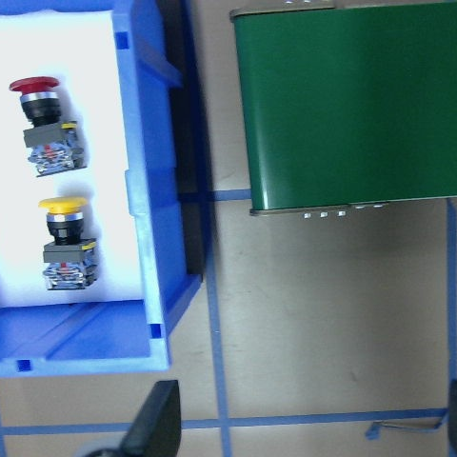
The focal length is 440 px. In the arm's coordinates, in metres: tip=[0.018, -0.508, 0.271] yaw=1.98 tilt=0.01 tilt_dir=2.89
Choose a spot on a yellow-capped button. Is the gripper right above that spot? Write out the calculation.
Yellow-capped button: at (60, 205)
Spot straight below the gripper: (297, 258)
Gap right in the image ≈ -0.197 m
Gap up in the image ≈ 0.060 m
Image right, in the arm's axes = (cos(yaw), sin(yaw)) = (cos(1.98), sin(1.98)) = (-0.398, 0.917)
Image up, in the arm's axes = (-sin(yaw), cos(yaw)) = (-0.917, -0.398)
Move = gap right · image right + gap up · image up = -0.197 · (-0.398, 0.917) + 0.060 · (-0.917, -0.398) = (0.023, -0.205) m
New position = tip + move = (0.018, -0.508) + (0.023, -0.205) = (0.041, -0.713) m
Distance to move = √(0.023² + (-0.205)²) = 0.206 m
Lined up (within 0.02 m)? 0.206 ≥ 0.02, so no
